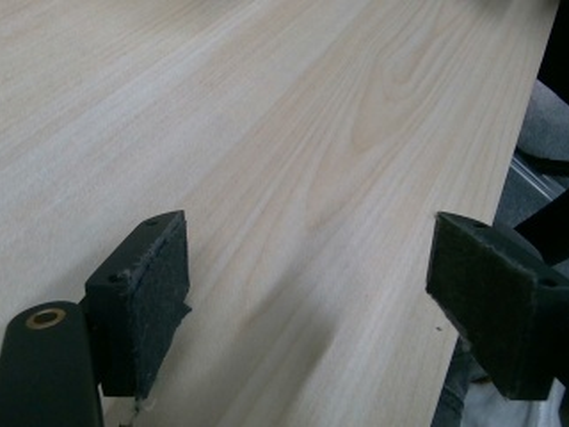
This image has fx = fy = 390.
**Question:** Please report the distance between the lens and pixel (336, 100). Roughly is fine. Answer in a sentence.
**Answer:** Pixel (336, 100) sits about 166 millimetres away.

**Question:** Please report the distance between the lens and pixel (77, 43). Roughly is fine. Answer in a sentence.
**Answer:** Pixel (77, 43) sits about 129 millimetres away.

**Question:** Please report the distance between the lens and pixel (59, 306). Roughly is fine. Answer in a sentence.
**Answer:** Pixel (59, 306) sits about 65 millimetres away.

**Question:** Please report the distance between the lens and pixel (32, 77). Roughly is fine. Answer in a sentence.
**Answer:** Pixel (32, 77) sits about 118 millimetres away.

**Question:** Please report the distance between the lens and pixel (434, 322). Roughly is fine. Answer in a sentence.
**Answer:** Pixel (434, 322) sits about 142 millimetres away.

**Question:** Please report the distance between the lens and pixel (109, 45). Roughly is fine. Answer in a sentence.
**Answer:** Pixel (109, 45) sits about 133 millimetres away.

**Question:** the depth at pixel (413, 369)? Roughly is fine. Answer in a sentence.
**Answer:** I'd say 132 millimetres.

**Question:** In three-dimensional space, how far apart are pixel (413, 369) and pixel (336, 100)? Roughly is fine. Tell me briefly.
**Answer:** Roughly 109 millimetres.

